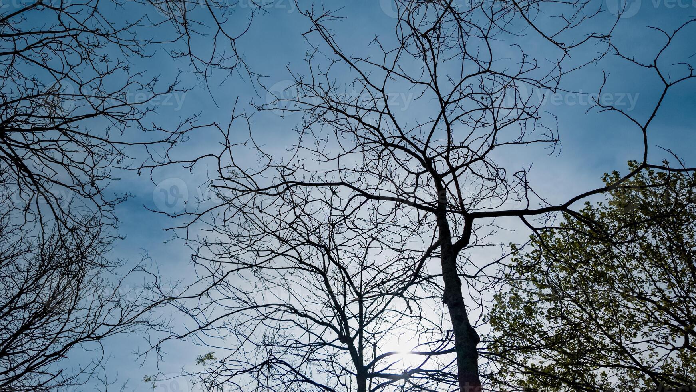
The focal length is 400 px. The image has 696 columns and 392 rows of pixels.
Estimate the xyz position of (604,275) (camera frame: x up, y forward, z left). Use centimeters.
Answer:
(-168, 841, -545)

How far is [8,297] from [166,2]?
19.3 ft

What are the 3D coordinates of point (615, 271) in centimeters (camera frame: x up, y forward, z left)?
(-151, 795, -537)

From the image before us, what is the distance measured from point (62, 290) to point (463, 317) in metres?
5.94

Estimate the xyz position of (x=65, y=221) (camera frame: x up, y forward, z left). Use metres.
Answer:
(-0.23, 3.66, 2.61)

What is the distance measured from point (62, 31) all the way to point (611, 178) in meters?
12.0

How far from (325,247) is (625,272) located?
26.6ft

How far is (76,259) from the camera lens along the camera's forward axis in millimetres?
4832

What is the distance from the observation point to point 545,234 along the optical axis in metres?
3.96

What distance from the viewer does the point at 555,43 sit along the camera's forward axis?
2711 millimetres

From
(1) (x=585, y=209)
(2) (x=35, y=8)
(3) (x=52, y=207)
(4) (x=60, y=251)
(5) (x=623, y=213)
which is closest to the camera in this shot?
(2) (x=35, y=8)

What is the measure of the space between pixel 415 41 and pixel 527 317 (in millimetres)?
2723

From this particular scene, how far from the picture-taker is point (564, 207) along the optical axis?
318 centimetres

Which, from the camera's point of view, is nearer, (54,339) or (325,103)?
(325,103)

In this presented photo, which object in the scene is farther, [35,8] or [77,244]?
[77,244]

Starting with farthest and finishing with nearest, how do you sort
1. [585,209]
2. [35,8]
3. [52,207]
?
[585,209], [52,207], [35,8]

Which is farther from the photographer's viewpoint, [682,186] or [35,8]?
[682,186]

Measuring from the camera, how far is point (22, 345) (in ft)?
19.0

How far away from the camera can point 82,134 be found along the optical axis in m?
3.21

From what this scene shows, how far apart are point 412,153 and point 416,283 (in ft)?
3.85

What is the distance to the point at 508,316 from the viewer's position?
8.49 metres

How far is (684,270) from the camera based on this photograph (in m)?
8.77

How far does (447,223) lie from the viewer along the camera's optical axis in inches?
130
